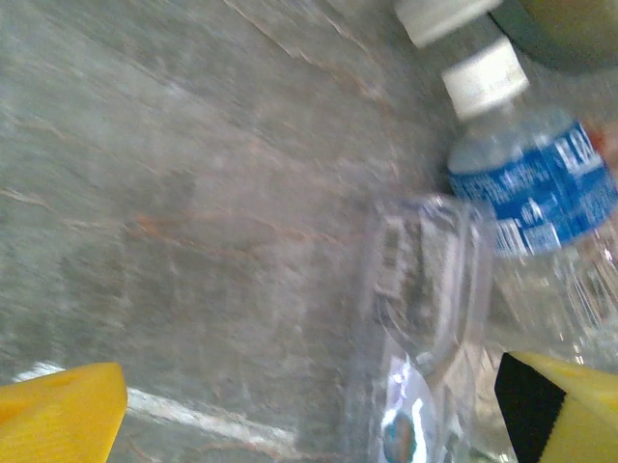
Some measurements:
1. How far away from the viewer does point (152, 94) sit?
15.1 cm
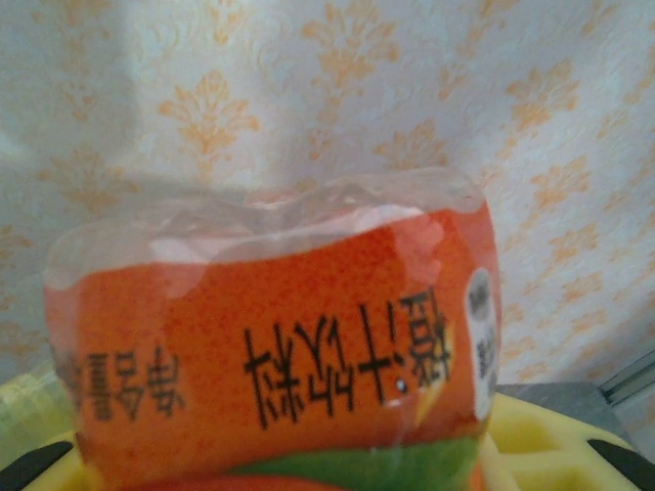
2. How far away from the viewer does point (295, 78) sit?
23.8 cm
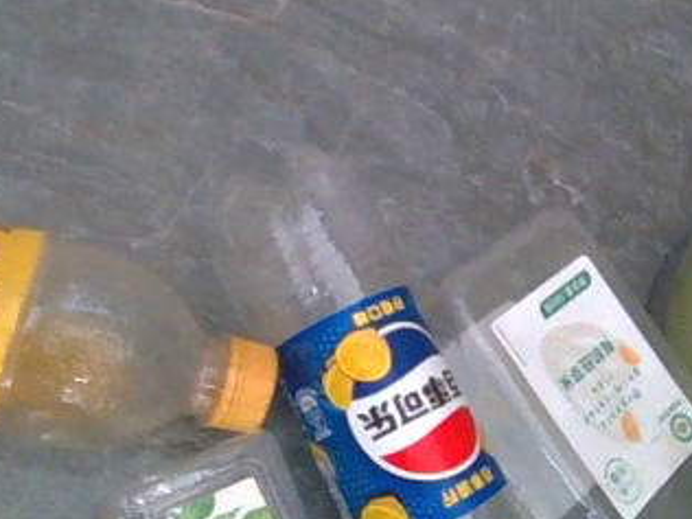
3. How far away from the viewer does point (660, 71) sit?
49.0 cm
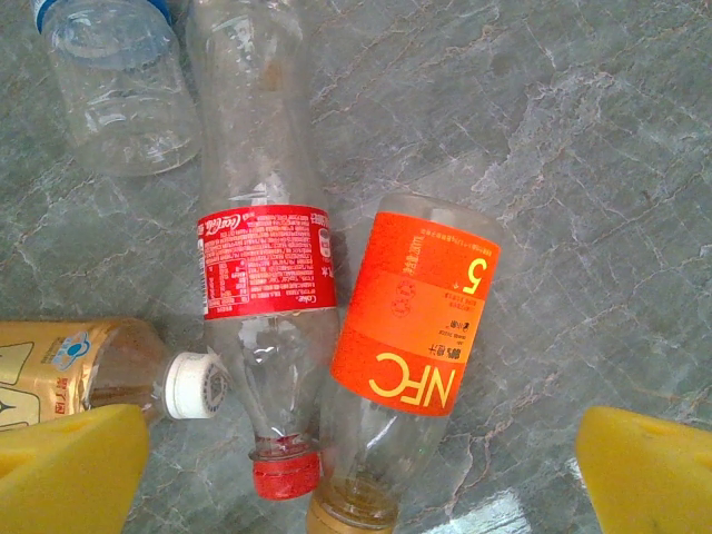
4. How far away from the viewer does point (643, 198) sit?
22.4 cm
